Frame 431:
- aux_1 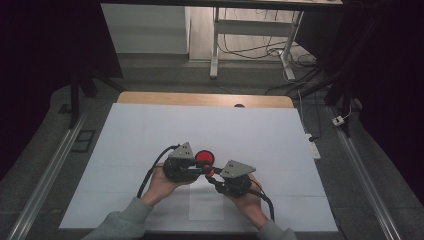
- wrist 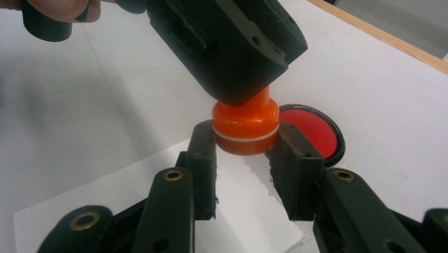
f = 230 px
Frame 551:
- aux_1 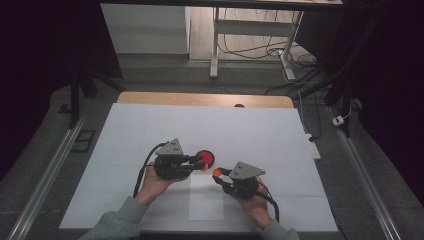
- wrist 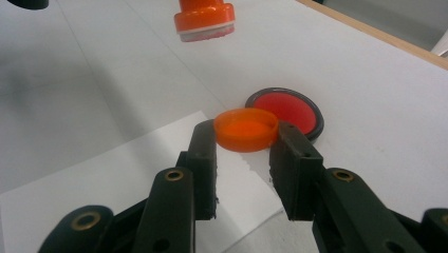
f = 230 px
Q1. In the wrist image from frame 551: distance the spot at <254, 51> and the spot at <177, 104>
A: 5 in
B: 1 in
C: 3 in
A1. A

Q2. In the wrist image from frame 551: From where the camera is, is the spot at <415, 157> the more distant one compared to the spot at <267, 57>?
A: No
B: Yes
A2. A

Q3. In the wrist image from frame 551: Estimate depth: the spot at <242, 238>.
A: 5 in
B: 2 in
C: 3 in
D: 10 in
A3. A

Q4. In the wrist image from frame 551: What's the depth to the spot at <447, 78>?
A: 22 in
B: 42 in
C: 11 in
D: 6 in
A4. C

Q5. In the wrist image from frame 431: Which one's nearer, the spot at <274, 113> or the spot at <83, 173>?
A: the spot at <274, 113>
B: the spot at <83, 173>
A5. A

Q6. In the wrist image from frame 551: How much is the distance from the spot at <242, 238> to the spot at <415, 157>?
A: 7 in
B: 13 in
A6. A

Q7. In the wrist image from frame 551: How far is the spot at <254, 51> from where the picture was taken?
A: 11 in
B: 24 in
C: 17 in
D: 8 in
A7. A

